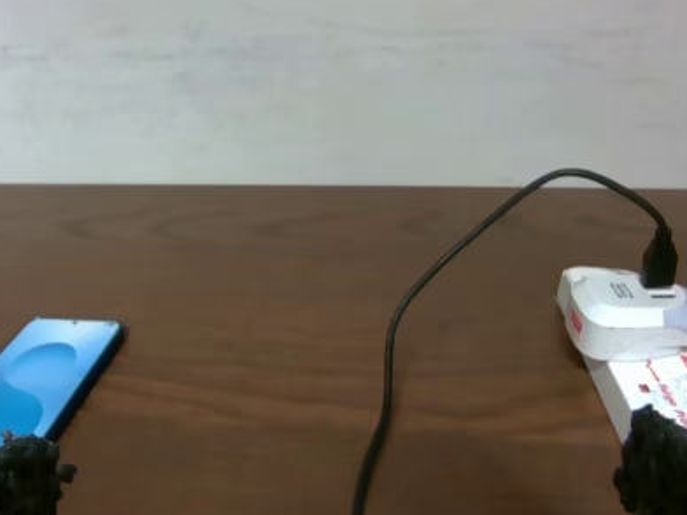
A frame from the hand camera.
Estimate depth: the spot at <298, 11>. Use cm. about 54.8 centimetres
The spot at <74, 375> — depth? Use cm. about 34.7 centimetres
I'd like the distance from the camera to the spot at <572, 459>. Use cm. about 29.9 centimetres
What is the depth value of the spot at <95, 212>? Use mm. about 579 millimetres
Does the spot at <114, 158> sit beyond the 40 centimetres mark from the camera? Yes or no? yes
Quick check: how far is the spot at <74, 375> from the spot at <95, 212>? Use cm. about 27.5 centimetres
